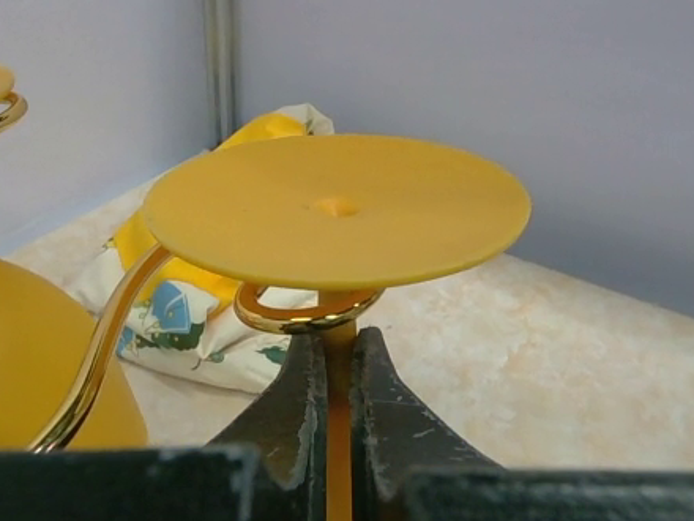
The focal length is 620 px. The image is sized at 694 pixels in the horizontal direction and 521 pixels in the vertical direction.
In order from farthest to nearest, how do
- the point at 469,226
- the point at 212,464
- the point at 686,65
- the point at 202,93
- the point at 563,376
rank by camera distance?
1. the point at 202,93
2. the point at 686,65
3. the point at 563,376
4. the point at 469,226
5. the point at 212,464

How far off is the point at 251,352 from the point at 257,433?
37.4cm

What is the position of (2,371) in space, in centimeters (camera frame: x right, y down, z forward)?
(-11.8, 3.8, 20.8)

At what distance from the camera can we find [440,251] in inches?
3.91

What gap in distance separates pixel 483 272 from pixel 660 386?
18.4 centimetres

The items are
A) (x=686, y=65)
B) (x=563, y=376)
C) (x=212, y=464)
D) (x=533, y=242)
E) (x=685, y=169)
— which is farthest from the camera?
(x=533, y=242)

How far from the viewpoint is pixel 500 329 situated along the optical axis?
21.11 inches

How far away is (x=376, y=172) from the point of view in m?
0.13

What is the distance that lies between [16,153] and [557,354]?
0.52 m

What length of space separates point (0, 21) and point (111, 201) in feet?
0.67

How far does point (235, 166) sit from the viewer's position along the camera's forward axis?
13.6cm

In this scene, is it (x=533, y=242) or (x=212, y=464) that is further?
(x=533, y=242)

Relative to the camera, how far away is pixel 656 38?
1.740 ft

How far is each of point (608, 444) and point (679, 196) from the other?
0.886 ft

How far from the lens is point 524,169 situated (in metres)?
0.65

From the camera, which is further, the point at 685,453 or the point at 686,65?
the point at 686,65

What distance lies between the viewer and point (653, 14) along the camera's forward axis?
52.3 cm

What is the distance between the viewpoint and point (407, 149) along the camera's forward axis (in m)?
0.15

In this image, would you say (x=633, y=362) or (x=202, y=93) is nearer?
(x=633, y=362)

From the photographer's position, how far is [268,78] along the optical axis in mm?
756

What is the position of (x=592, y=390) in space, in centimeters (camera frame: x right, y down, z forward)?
(19.2, 10.2, 48.2)

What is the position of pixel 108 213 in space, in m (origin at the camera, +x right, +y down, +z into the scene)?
(-0.250, -0.049, 0.641)

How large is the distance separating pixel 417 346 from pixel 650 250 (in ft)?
0.93
